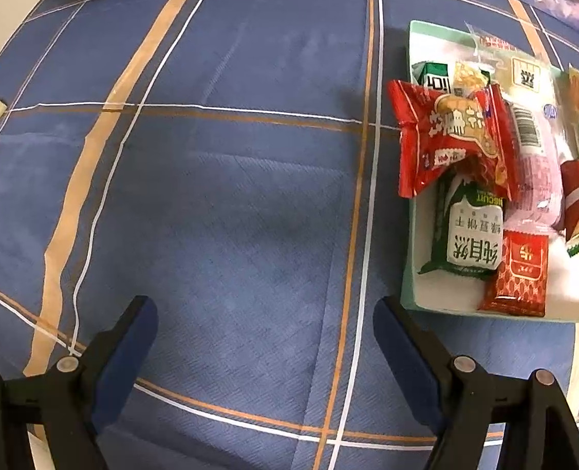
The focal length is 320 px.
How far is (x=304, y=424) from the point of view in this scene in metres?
0.169

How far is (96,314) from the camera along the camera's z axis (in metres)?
0.194

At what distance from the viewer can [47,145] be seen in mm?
239

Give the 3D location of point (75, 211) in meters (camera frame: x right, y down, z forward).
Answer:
(-0.176, -0.017, 0.217)

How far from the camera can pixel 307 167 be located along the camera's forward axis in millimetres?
213

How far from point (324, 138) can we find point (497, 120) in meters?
0.122

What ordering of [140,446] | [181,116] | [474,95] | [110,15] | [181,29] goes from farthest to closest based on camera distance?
[110,15], [181,29], [181,116], [140,446], [474,95]

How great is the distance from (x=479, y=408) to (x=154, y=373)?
0.190m

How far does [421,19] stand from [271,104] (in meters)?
0.194

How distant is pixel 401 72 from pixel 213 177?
17.9cm

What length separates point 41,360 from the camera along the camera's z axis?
0.607 feet

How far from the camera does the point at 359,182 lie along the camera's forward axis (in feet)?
0.681

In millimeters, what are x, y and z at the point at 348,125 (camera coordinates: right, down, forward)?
(44, -80, 219)

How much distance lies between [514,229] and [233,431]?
0.220m

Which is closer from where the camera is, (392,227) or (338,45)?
(392,227)

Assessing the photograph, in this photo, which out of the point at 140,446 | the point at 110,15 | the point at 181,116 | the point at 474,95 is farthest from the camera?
the point at 110,15

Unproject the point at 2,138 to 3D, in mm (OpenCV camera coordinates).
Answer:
(-349, -112, 253)

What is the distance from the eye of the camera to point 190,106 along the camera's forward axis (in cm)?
23.2

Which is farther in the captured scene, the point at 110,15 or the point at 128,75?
the point at 110,15

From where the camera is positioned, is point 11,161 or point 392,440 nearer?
point 392,440

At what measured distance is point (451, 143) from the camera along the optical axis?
5.44 inches

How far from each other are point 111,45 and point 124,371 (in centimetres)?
35.6

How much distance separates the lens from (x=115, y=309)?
195 mm
